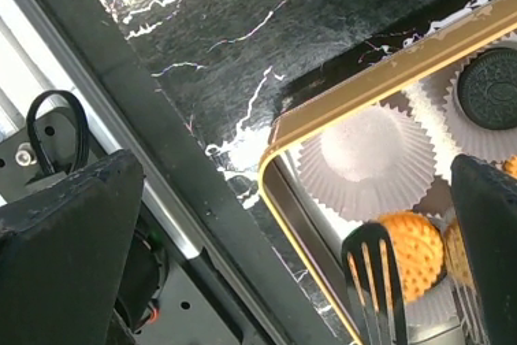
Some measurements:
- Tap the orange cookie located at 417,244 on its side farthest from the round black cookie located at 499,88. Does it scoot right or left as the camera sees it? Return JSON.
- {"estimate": "right"}
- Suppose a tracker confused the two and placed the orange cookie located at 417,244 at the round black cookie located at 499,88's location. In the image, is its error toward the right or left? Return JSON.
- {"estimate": "right"}
